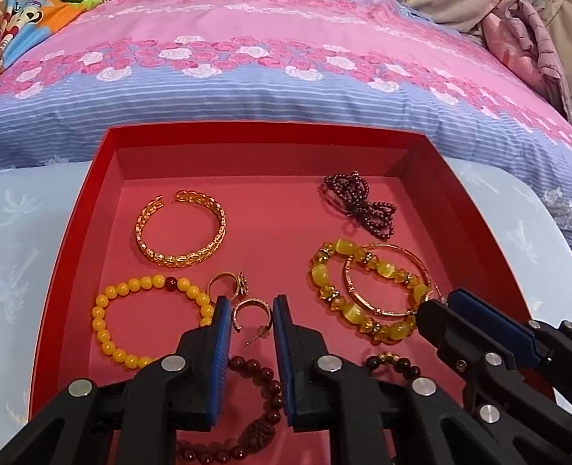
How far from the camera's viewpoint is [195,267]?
0.177 m

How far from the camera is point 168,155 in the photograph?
0.658 feet

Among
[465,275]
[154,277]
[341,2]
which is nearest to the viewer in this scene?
[154,277]

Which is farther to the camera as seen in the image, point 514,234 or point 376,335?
point 514,234

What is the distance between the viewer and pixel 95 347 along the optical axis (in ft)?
0.438

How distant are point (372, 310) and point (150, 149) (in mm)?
179

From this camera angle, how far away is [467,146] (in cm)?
32.2

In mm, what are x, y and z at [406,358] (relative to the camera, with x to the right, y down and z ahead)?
(69, 70, 155)

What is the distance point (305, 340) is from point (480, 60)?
940mm

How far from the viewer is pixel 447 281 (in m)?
0.198

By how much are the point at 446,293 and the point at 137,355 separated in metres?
0.196

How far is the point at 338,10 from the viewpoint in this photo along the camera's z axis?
58.1 centimetres

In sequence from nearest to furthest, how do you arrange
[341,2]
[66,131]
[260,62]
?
[66,131] → [260,62] → [341,2]

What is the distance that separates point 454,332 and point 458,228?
0.106 meters

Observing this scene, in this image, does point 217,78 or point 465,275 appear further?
point 217,78

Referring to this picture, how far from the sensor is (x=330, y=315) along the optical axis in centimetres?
17.2

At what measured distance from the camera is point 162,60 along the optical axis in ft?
0.897

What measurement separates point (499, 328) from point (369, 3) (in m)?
0.898

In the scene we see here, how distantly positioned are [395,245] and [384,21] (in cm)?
66.1

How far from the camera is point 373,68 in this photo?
34.1 centimetres

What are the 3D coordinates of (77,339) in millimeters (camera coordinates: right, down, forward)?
(-101, 54, 120)

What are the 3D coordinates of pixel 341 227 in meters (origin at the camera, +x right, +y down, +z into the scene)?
(0.039, -0.003, 0.213)

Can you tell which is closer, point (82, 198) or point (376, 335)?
point (82, 198)
